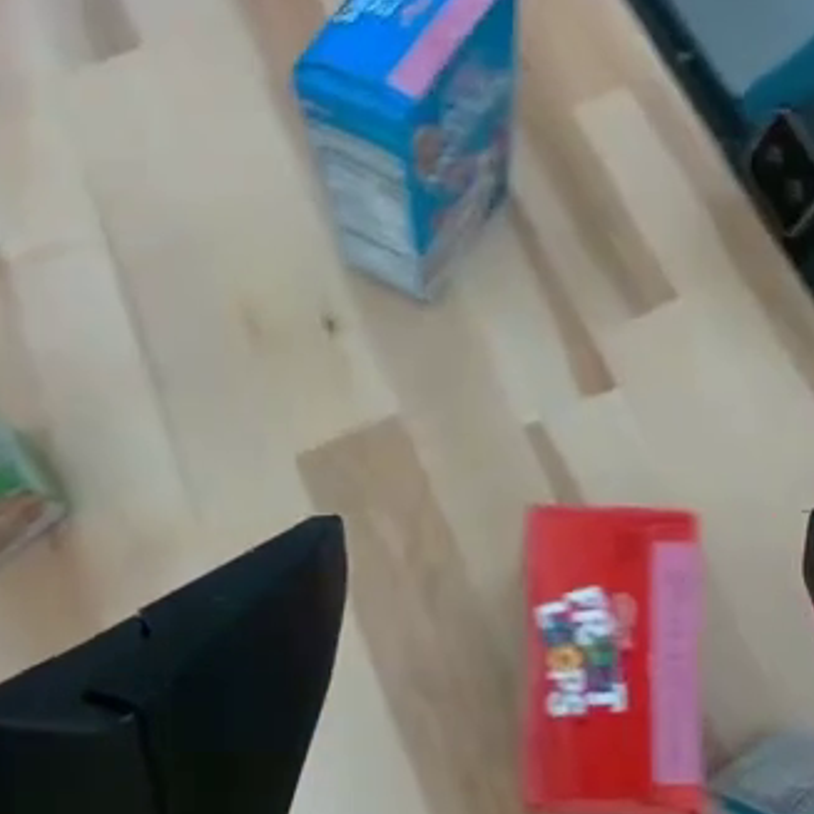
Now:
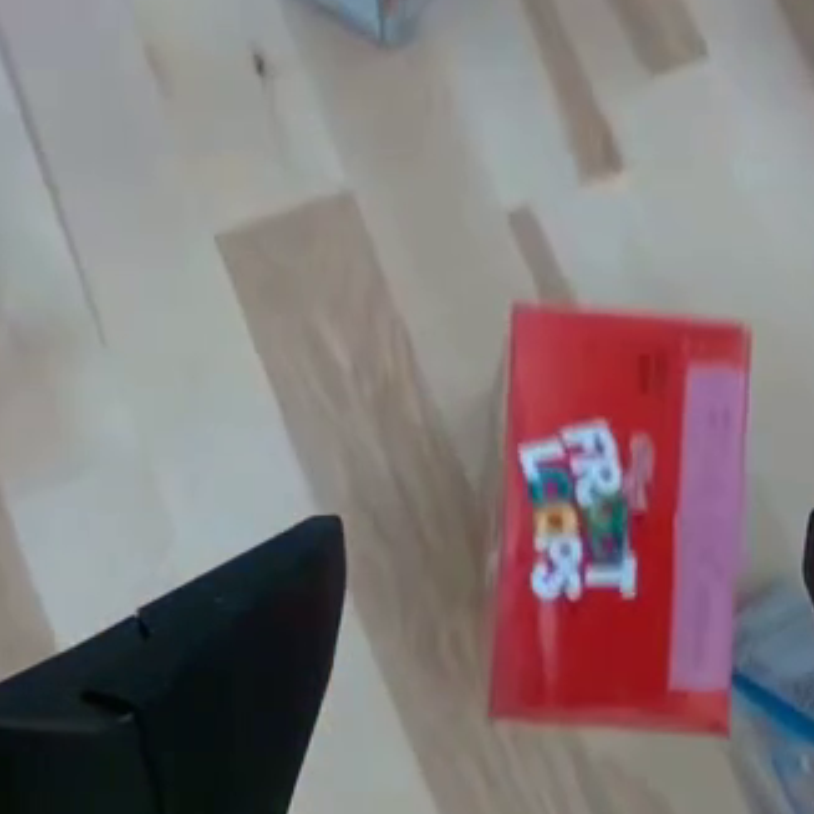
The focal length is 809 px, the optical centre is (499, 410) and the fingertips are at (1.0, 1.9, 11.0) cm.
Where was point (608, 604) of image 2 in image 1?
[605, 717]
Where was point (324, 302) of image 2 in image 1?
[380, 504]
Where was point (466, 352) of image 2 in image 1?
[496, 543]
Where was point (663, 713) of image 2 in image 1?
[651, 803]
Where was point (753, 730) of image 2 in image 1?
out of view
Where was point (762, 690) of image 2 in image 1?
[748, 807]
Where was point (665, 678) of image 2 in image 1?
[650, 774]
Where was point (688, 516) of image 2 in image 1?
[659, 650]
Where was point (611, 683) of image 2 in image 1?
[610, 780]
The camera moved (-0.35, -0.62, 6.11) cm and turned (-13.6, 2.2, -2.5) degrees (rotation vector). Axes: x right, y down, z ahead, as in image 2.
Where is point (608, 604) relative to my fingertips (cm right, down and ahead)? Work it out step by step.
Same point in image 1: (605, 717)
Lens distortion: small
With the camera's turn undone = (605, 717) rotated by (13.6, -2.2, 2.5) degrees = (560, 515)
Shift in y = 515 − 604 = -89 px
Pixels from centre = 515 − 410 = 105 px
Depth = (focal length × move down − pixels from centre × move ahead) ÷ shift = (809 × (-0.62) − 105 × 6.11) ÷ (-89) = (-501.58 − 641.55) ÷ (-89) = -1143.13 ÷ (-89) = 12.8 cm
Right of the camera = (x − centre x) × depth ÷ focal length = (608 − 499) × 12.8 ÷ 809 = 1.7 cm
Down from the camera = (y − centre y) × depth ÷ focal length = (604 − 410) × 12.8 ÷ 809 = 3.1 cm
Offset = (right, down, depth) − fingertips = (1.7, 3.1, 12.8) − (1.0, 1.9, 11.0) = (0.7, 1.2, 1.8) cm
Is that point where the fingertips would close? maybe
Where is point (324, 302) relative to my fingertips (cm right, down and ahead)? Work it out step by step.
Same point in image 1: (380, 504)
Lens distortion: small
With the camera's turn undone = (380, 504) rotated by (13.6, -2.2, 2.5) degrees = (348, 305)
Shift in x = 348 − 324 = 24 px
Pixels from centre = 348 − 499 = -151 px
Depth = (focal length × move right − pixels from centre × move ahead) ÷ shift = (809 × (-0.35) − (-151) × 6.11) ÷ 24 = (-283.15 − (-922.61)) ÷ 24 = 639.46 ÷ 24 = 26.6 cm
Right of the camera = (x − centre x) × depth ÷ focal length = (324 − 499) × 26.6 ÷ 809 = -5.8 cm
Down from the camera = (y − centre y) × depth ÷ focal length = (302 − 410) × 26.6 ÷ 809 = -3.6 cm
Offset = (right, down, depth) − fingertips = (-5.8, -3.6, 26.6) − (1.0, 1.9, 11.0) = (-6.8, -5.5, 15.6) cm
Is that point where the fingertips would close? no
